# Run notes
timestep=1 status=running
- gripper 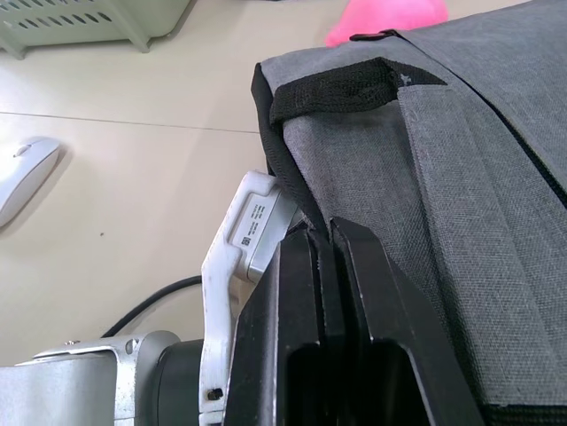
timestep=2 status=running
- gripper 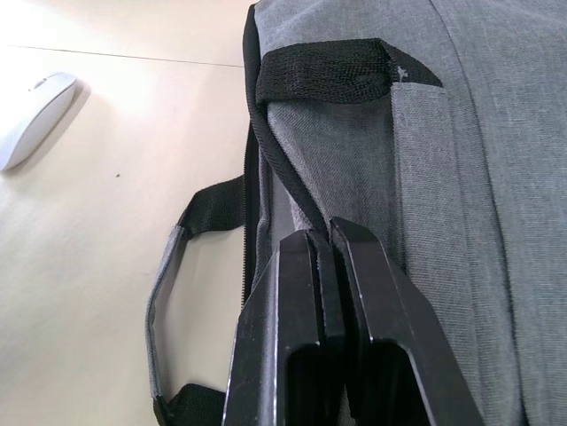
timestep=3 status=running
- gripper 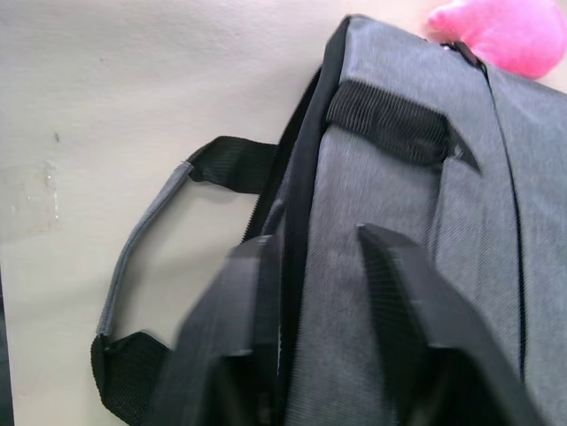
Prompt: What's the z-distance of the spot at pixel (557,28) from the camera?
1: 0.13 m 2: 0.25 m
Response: 2

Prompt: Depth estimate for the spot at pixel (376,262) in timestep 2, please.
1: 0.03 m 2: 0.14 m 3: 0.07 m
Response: 3

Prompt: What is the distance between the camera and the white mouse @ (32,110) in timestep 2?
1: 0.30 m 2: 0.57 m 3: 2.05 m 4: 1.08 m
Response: 1

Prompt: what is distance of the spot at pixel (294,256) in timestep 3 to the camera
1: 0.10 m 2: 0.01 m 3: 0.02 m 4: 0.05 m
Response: 1

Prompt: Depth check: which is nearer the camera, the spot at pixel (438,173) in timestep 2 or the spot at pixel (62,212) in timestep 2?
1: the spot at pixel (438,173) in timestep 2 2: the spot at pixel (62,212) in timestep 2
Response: 1

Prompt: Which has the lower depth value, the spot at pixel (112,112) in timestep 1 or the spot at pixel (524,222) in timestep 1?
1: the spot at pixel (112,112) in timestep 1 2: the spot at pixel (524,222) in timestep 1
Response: 2

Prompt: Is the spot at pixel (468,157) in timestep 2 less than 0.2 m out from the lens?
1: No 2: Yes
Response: 2

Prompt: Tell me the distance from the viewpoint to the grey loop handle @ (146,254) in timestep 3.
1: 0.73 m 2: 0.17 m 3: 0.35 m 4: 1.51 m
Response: 2

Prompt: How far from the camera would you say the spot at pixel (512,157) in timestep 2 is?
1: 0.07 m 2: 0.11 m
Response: 2

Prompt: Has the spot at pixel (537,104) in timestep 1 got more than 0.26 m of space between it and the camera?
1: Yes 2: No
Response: 2

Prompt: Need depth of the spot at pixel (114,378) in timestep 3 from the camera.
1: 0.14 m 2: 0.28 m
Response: 1

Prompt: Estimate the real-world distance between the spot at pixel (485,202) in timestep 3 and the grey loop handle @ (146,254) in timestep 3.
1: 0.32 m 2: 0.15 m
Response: 2

